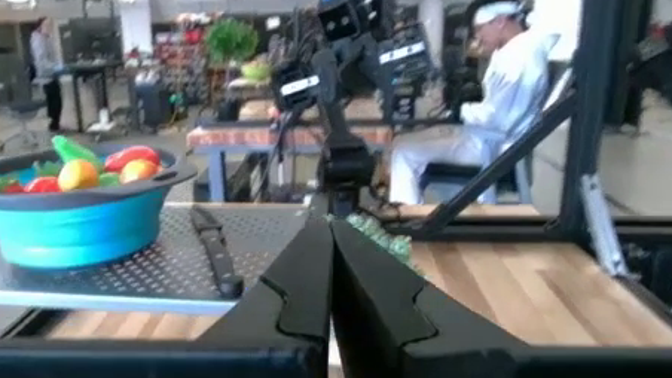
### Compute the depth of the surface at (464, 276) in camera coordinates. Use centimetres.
69.0 cm

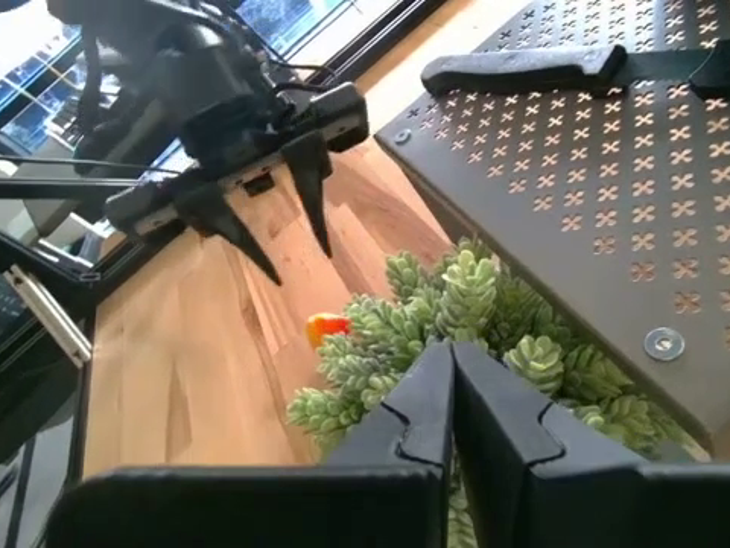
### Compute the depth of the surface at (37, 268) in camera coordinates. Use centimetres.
66.1 cm

